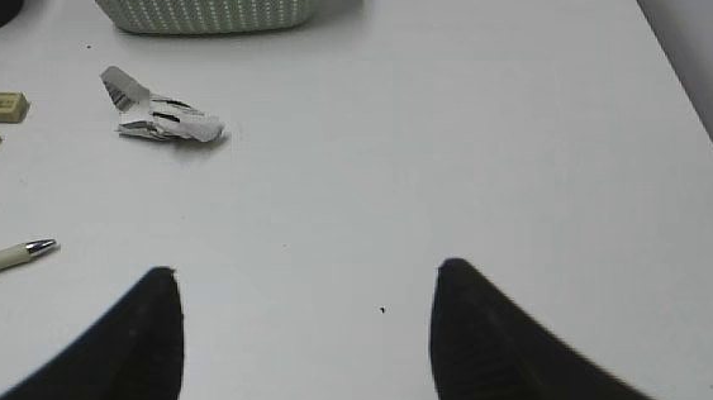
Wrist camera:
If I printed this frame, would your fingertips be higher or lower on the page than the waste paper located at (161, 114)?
In the frame, the fingertips appear lower than the waste paper located at (161, 114).

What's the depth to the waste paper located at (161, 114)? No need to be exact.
That's 44 centimetres.

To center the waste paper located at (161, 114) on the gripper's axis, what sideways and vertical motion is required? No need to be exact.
Go 10 centimetres to the left and 7 centimetres down.

